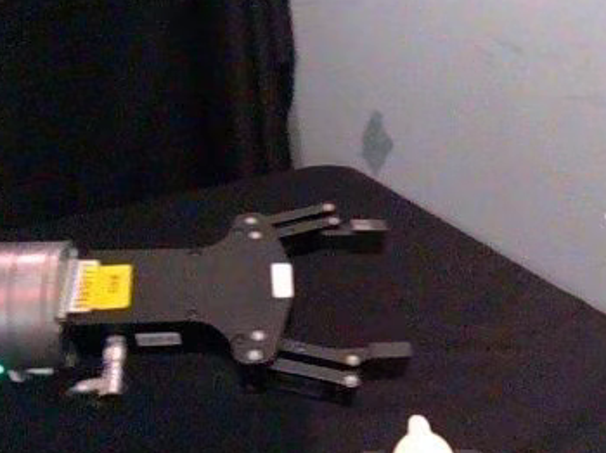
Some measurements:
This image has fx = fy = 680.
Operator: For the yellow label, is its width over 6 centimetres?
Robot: Nope
